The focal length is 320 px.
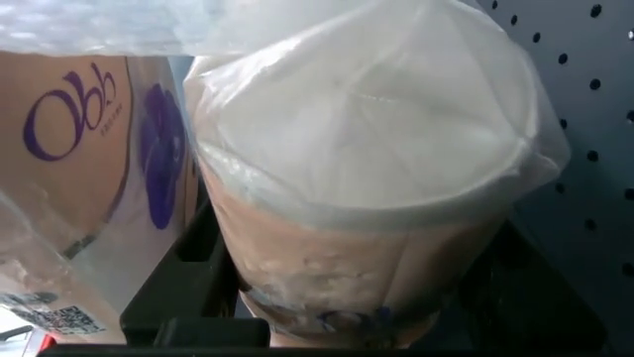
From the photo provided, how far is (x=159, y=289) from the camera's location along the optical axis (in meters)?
0.07

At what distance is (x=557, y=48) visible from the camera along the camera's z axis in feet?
0.64

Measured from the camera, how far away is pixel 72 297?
0.14 m

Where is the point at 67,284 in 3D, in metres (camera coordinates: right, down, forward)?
(-0.100, 0.043, 0.130)

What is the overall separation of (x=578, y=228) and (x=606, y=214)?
0.02 m

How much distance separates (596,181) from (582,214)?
19mm

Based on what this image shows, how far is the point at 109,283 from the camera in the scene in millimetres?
144

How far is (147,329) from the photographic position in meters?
0.07

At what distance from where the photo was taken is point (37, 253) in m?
0.12

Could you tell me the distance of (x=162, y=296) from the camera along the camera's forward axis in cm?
7.4

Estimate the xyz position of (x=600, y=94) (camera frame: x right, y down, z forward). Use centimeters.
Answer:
(14.7, -4.3, 17.2)

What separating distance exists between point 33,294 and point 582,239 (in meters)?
0.26

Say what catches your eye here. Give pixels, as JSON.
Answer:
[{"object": "white pack", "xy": [80, 149]}]

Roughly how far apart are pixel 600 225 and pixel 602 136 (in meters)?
0.05

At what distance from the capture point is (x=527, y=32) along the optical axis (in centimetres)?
21.6
